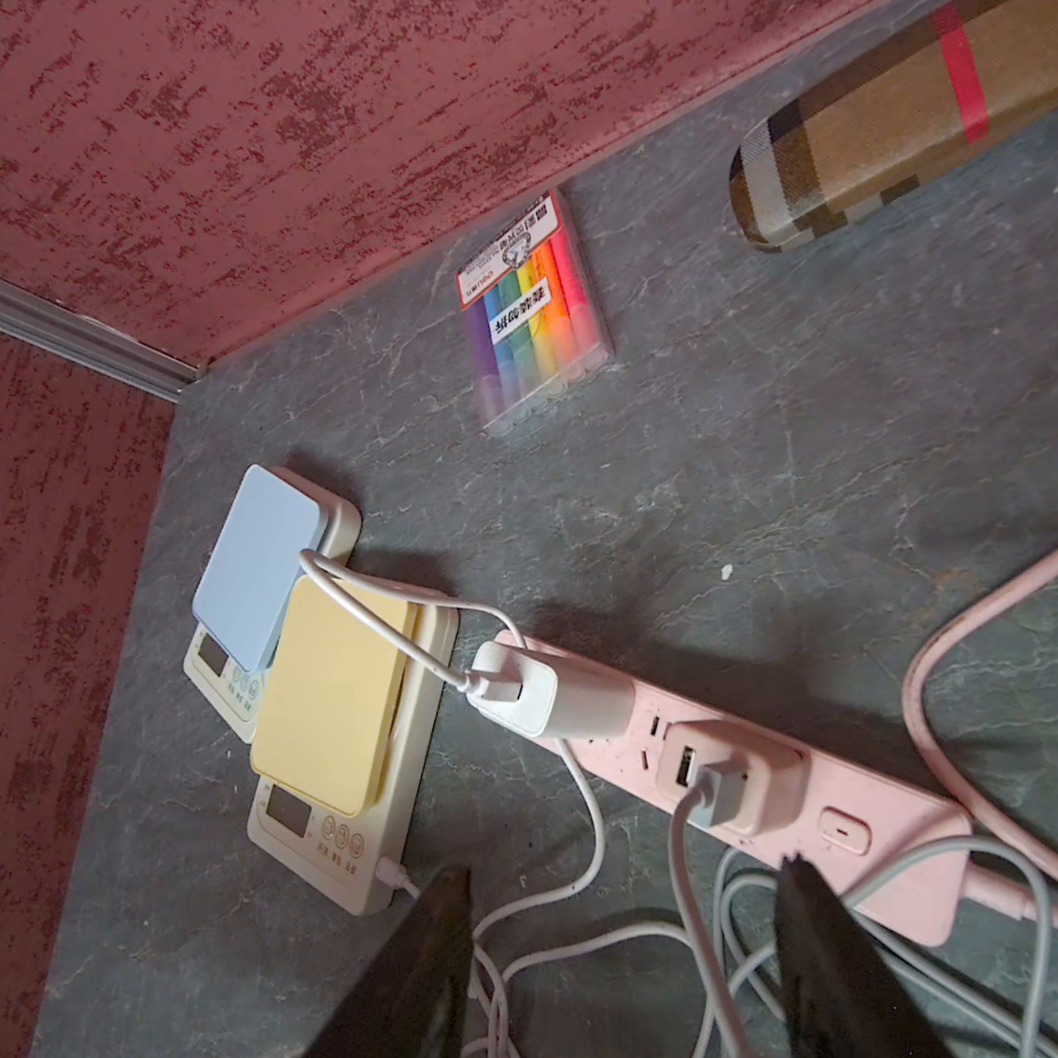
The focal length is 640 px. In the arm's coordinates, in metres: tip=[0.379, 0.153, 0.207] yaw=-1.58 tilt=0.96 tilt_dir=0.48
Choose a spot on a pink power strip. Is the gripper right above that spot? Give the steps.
Pink power strip: pixel (877, 820)
Going straight down, the gripper lands at: (879, 839)
Error right in the image ~ 0.000 m
Error up in the image ~ 0.006 m
Image right, in the arm's axes = (cos(yaw), sin(yaw)) = (cos(-1.58), sin(-1.58)) = (-0.009, -1.000)
Image up, in the arm's axes = (-sin(yaw), cos(yaw)) = (1.000, -0.009)
Move = error right * image right + error up * image up = 0.000 * (-0.009, -1.000) + 0.006 * (1.000, -0.009) = (0.006, 0.000) m
New position = tip + move = (0.379, 0.153) + (0.006, 0.000) = (0.385, 0.153) m
Length of the move = sqrt(0.006**2 + 0.000**2) = 0.006 m
Lined up (within 0.02 m)? 0.006 < 0.02, so yes
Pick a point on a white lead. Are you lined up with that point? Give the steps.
White lead: pixel (396, 877)
Going straight down, the gripper lands at: (879, 839)
Error right in the image ~ -0.260 m
Error up in the image ~ -0.029 m
Image right, in the arm's axes = (cos(yaw), sin(yaw)) = (cos(-1.58), sin(-1.58)) = (-0.009, -1.000)
Image up, in the arm's axes = (-sin(yaw), cos(yaw)) = (1.000, -0.009)
Move = error right * image right + error up * image up = -0.260 * (-0.009, -1.000) + (-0.029) * (1.000, -0.009) = (-0.027, 0.260) m
New position = tip + move = (0.379, 0.153) + (-0.027, 0.260) = (0.352, 0.413) m
Length of the move = sqrt((-0.027)**2 + 0.260**2) = 0.261 m
Lined up (within 0.02 m)? 0.261 >= 0.02, so no
